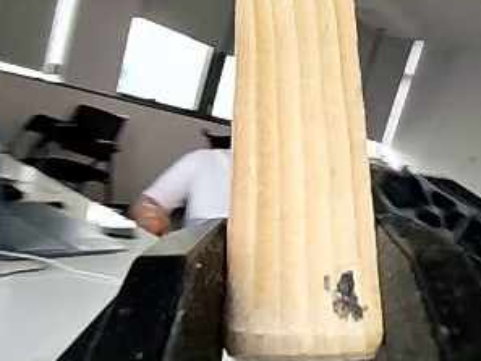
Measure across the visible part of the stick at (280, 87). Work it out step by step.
Real size: about 2.7 cm
Edge pixels: (237, 87), (360, 87)
Apparent size = 360 - 237 = 123 px
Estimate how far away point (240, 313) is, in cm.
8.9
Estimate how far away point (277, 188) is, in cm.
9.7
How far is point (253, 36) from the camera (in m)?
0.111
